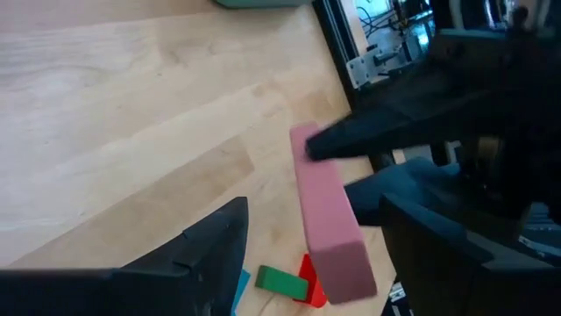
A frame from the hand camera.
<question>Is the pink bar at (334, 235) within a radius of 9 cm around the gripper fingertips? Reply YES or NO.</question>
<answer>YES</answer>
